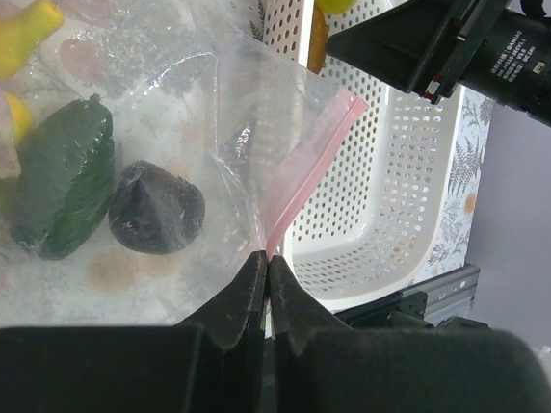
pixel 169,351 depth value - 3.2 cm
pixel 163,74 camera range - 29.9 cm
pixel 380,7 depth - 42.6 cm
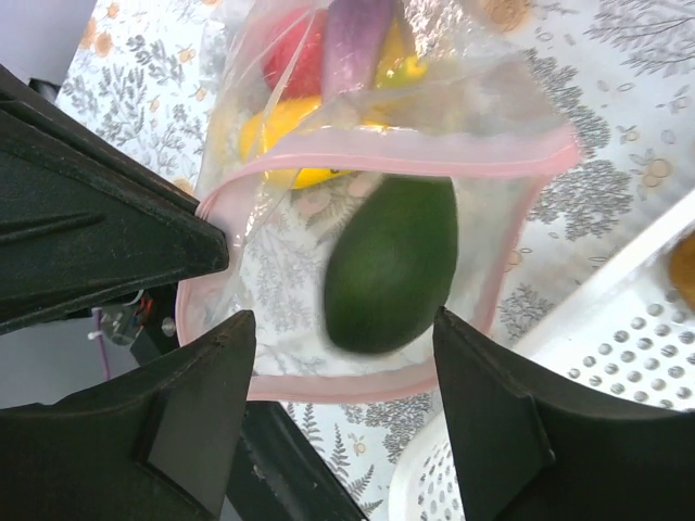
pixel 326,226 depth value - 35.3 cm
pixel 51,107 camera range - 11.5 cm
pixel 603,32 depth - 25.6 cm
